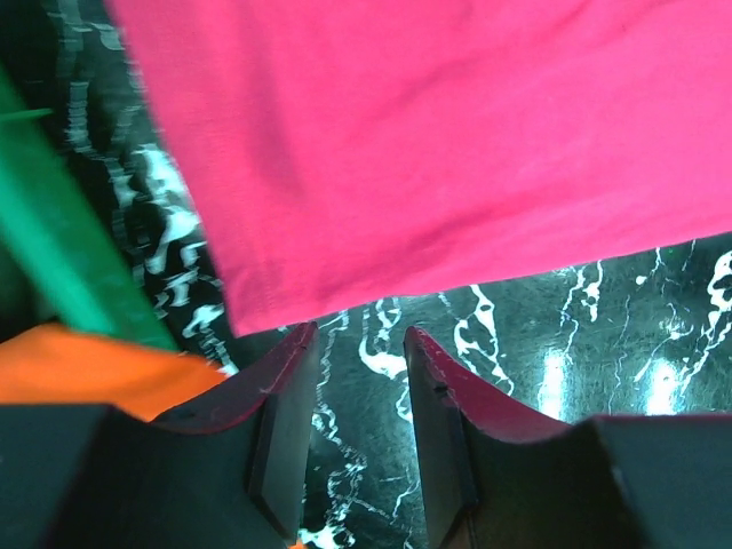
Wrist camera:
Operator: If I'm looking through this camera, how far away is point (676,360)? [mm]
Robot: 297
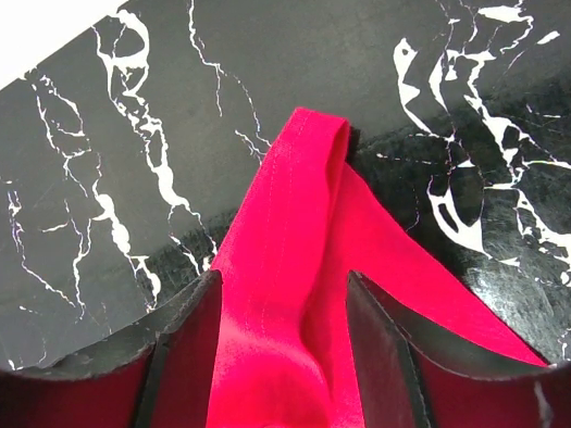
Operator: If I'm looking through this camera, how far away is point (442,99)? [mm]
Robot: 147
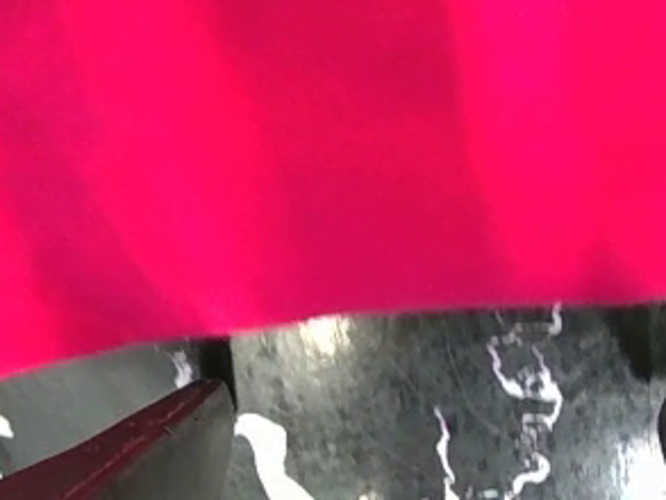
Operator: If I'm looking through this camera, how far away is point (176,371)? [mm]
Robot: 152
